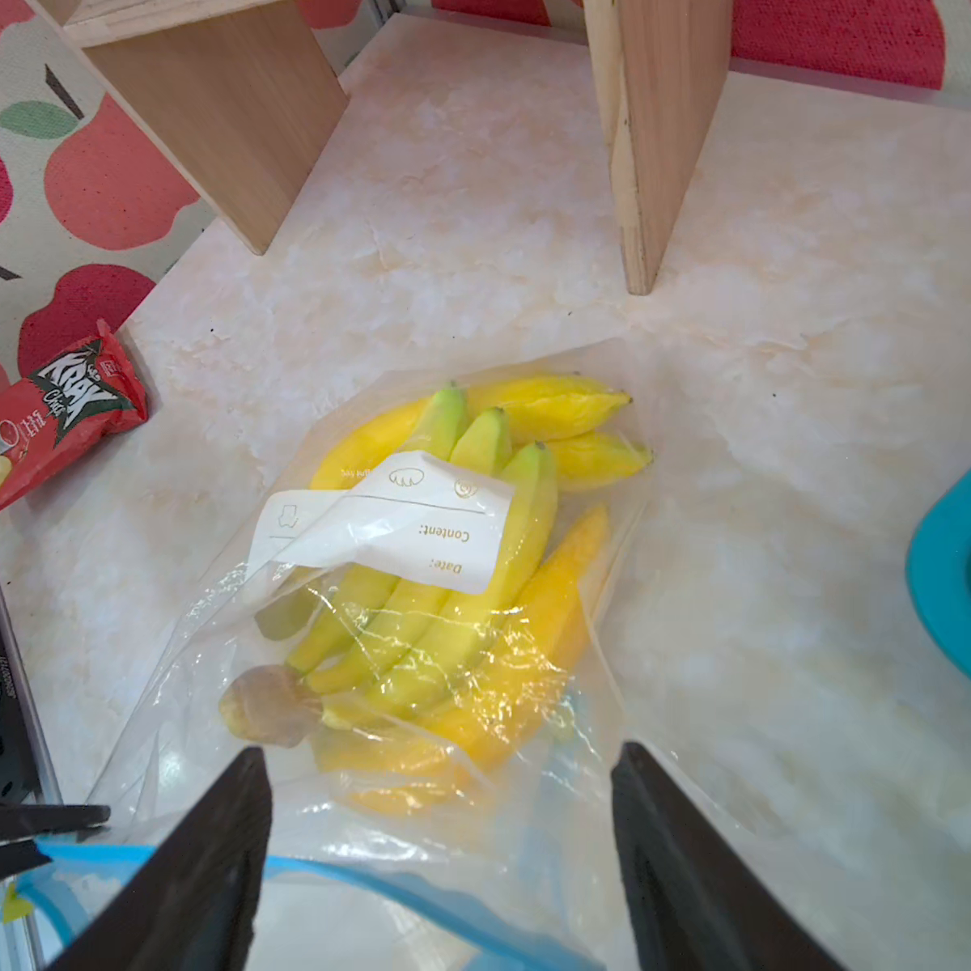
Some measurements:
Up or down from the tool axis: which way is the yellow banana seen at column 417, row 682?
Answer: down
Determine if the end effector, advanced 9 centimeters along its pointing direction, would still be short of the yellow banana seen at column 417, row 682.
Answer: yes
